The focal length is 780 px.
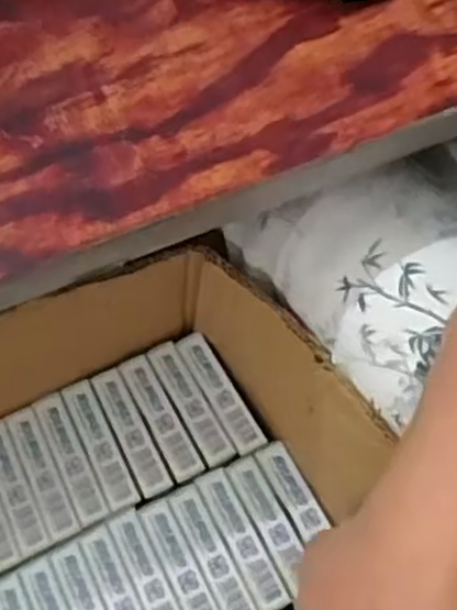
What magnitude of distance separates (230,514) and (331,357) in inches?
5.66

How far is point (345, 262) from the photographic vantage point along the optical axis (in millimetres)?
421

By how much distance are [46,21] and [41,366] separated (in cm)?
24.0

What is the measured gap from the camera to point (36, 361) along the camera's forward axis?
1.723ft

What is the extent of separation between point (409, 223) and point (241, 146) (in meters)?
0.11

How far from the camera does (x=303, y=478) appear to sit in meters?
0.53

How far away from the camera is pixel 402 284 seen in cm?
41.0

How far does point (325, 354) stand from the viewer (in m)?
0.44

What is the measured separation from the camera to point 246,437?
0.54 meters

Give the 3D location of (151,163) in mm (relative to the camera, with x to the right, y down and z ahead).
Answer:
(-36, -65, 353)

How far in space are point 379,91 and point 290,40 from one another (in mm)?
51

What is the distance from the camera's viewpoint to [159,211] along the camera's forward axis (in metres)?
0.34

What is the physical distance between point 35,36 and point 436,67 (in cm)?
19.8

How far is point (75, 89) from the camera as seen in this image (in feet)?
1.20

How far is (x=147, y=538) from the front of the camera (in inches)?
20.01

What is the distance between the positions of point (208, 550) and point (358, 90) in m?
0.30

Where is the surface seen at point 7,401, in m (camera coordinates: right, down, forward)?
(-0.153, 0.066, 0.530)

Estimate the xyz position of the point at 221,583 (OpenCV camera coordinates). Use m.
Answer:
(-0.006, 0.170, 0.500)
